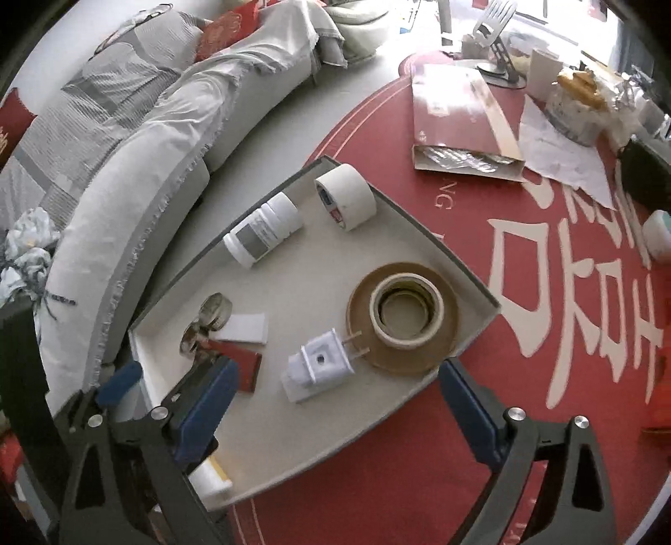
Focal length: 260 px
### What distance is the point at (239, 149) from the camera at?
1079 mm

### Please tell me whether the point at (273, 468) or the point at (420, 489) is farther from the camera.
the point at (273, 468)

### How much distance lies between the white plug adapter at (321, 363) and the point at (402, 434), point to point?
80 mm

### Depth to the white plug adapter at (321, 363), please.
166 mm

